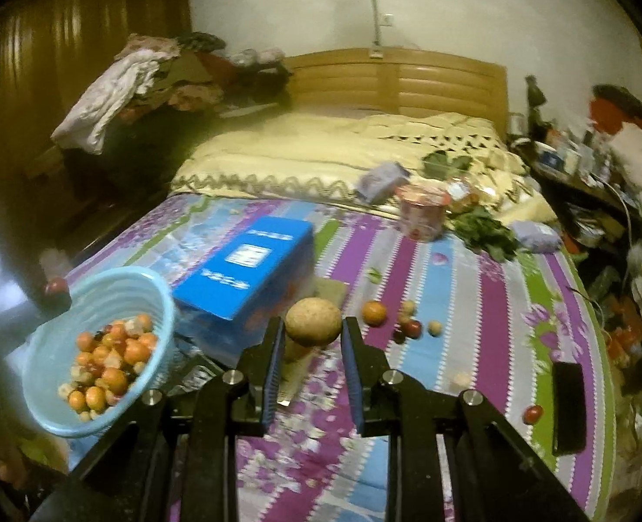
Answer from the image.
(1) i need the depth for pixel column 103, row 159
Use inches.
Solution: 34.3 inches
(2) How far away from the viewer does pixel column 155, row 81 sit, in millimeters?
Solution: 980 millimeters
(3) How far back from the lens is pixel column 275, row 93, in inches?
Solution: 59.1 inches
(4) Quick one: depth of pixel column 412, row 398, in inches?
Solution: 2.7 inches
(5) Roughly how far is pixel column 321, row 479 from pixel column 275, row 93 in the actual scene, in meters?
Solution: 1.878 meters
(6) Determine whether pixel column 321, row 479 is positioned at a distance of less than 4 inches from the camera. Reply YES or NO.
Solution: NO
